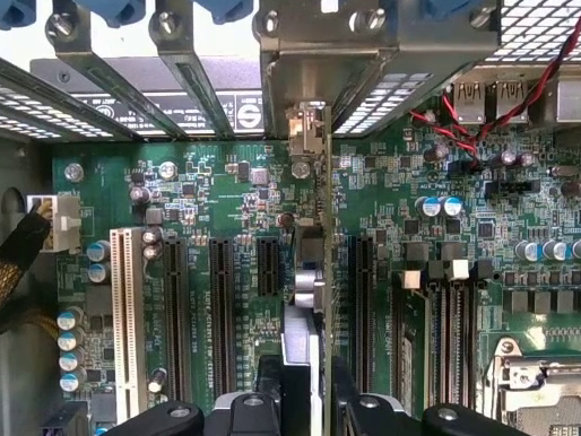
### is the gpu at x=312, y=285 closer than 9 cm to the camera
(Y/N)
N

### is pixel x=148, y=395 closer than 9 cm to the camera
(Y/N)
N

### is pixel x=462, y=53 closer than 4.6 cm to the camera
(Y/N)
N

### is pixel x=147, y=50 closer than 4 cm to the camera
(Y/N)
N

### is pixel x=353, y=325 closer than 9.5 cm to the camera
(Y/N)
N

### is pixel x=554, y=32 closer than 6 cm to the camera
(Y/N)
N

